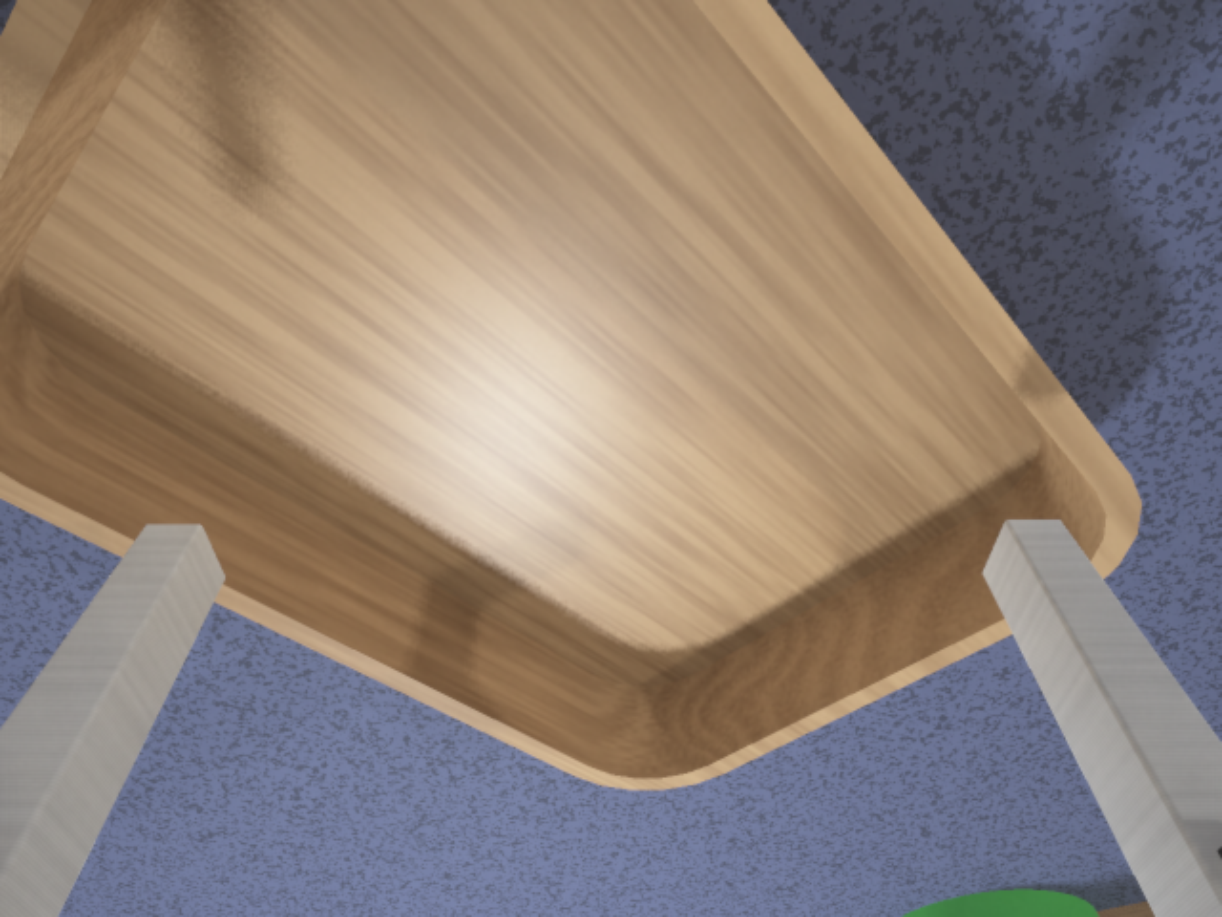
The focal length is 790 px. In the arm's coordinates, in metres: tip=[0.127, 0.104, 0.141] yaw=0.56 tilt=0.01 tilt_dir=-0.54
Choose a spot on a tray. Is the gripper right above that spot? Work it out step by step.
Tray: pixel (522, 360)
Spot straight below the gripper: (603, 369)
Gap right in the picture ≈ -0.015 m
Gap up in the picture ≈ 0.002 m
Picture right, in the arm's axes = (cos(yaw), sin(yaw)) = (cos(0.56), sin(0.56)) = (0.847, 0.531)
Picture up, in the arm's axes = (-sin(yaw), cos(yaw)) = (-0.531, 0.847)
Move = gap right · picture right + gap up · picture up = -0.015 · (0.847, 0.531) + 0.002 · (-0.531, 0.847) = (-0.014, -0.006) m
Target = tip + move = (0.127, 0.104) + (-0.014, -0.006) = (0.113, 0.098) m
Length of the move = √((-0.014)² + (-0.006)²) = 0.015 m
Lined up (within 0.02 m)? 0.015 < 0.02, so yes
